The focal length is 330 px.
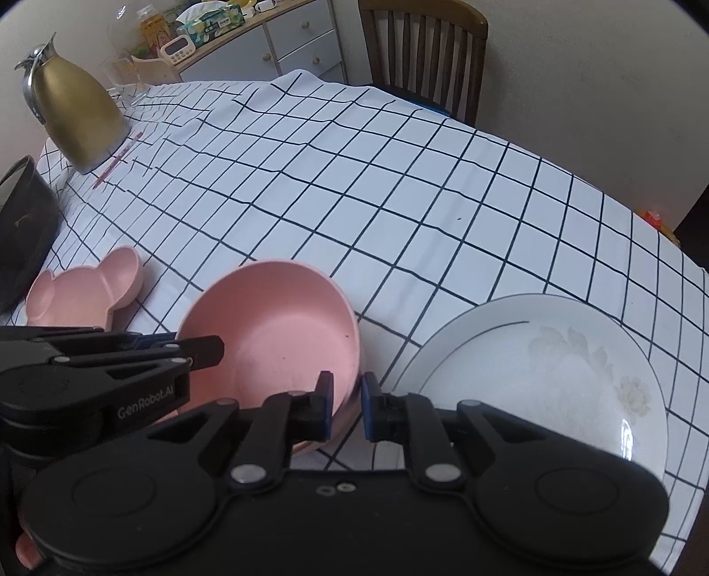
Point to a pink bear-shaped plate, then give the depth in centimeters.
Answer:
[84, 293], 28.5 centimeters

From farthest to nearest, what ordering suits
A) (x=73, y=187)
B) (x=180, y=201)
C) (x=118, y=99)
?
(x=118, y=99)
(x=73, y=187)
(x=180, y=201)

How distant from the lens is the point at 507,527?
0.04 metres

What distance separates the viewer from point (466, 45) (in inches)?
24.33

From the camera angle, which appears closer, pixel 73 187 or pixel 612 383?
pixel 612 383

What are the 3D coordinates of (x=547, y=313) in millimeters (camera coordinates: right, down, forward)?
(132, 8, 190)

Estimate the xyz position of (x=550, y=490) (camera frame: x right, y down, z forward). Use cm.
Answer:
(3.8, 3.5, 4.6)

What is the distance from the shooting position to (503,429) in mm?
75

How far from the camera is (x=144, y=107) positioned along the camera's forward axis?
51.1 centimetres

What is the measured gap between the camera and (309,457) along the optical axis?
200 millimetres

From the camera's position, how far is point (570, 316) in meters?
0.18

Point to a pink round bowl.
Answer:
(275,328)

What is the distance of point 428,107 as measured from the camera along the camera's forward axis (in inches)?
33.69

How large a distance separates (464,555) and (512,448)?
3.2cm

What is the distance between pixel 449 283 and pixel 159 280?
0.27 meters

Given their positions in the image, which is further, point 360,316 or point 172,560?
point 360,316

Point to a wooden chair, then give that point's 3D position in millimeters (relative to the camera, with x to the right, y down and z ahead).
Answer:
[426, 49], at (234, -750, 750)

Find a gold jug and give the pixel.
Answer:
[75, 107]

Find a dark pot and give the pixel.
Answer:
(22, 231)

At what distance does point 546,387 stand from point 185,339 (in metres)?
0.23

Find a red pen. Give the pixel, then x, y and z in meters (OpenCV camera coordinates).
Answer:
(118,160), at (-0.391, -0.241, 0.425)

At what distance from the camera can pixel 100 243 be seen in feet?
1.09

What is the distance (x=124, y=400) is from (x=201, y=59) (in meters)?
0.81
